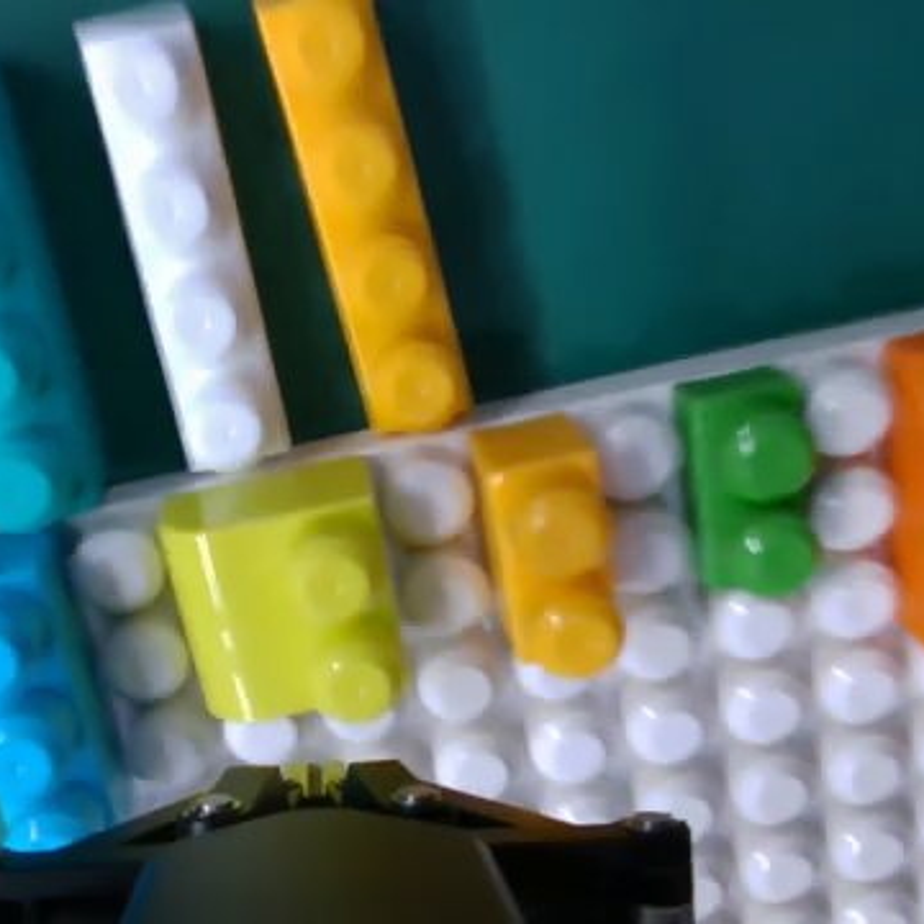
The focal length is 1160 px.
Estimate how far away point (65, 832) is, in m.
0.329
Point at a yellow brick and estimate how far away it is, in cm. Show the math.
Location: (360, 139)
Endpoints: (317, 223), (419, 196)
Apparent span = sqrt((419 - 317)^2 + (223 - 196)^2) = 106 px
True span ≈ 3.0 cm
Depth = focal length * true span / apparent span = 1160 * 3.0 / 106 = 32.8 cm
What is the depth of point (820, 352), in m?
0.355
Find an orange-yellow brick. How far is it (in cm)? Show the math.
Location: (532, 458)
Endpoints: (524, 421), (580, 677)
Apparent span = sqrt((580 - 524)^2 + (677 - 421)^2) = 262 px
True span ≈ 7.6 cm
Depth = focal length * true span / apparent span = 1160 * 7.6 / 262 = 33.6 cm
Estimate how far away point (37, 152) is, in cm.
34.6
